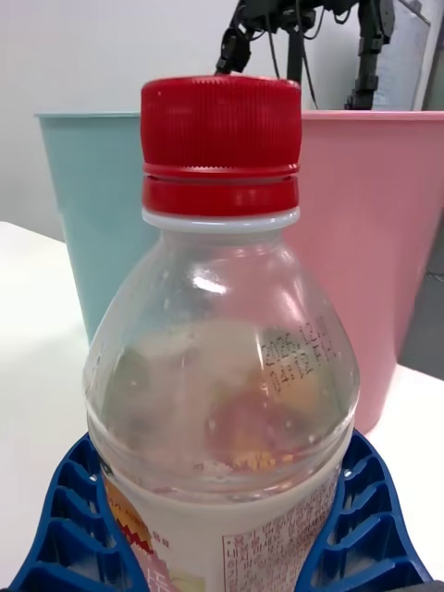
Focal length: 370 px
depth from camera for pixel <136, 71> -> About 1555 mm.
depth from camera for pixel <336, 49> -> About 2854 mm.
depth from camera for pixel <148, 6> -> About 1512 mm.
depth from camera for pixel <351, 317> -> About 211 mm.
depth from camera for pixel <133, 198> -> About 265 mm.
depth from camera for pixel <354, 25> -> About 2991 mm.
